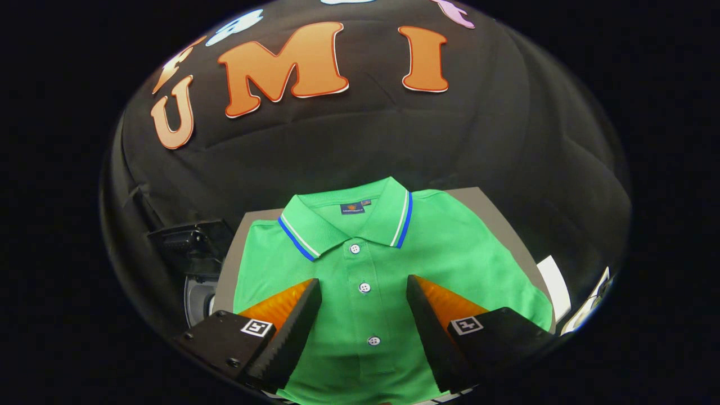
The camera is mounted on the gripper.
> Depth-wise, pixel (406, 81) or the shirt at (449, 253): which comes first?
The shirt at (449, 253).
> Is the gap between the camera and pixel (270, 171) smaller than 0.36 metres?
No.
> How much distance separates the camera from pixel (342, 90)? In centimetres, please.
40.4 centimetres.
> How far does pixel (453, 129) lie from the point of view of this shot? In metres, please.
0.527 metres.
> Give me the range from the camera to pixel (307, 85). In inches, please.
14.5 inches.
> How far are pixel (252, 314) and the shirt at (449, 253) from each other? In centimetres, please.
18.0 centimetres.
